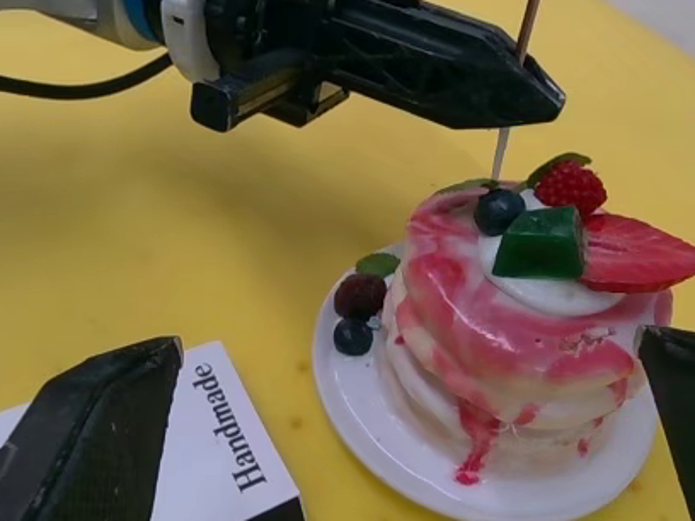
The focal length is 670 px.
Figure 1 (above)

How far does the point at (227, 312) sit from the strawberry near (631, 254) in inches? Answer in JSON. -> {"answer_in": 5.8}
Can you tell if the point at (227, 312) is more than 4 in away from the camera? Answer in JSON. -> {"answer": true}
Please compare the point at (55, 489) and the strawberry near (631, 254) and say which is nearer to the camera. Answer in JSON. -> {"answer": "point at (55, 489)"}
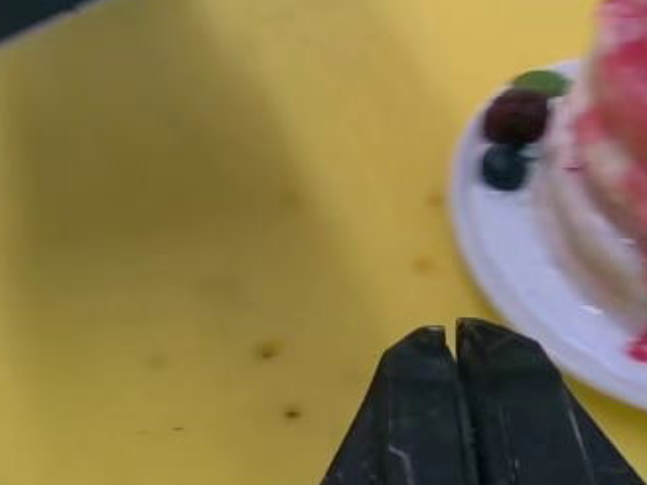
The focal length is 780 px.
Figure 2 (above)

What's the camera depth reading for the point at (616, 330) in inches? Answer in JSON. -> {"answer_in": 7.0}
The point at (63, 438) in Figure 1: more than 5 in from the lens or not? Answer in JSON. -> {"answer": false}
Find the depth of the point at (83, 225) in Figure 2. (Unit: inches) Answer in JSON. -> {"answer_in": 8.4}
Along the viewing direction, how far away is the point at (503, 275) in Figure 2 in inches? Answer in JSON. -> {"answer_in": 7.5}
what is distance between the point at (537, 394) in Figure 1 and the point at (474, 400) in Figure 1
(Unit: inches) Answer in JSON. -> {"answer_in": 0.7}
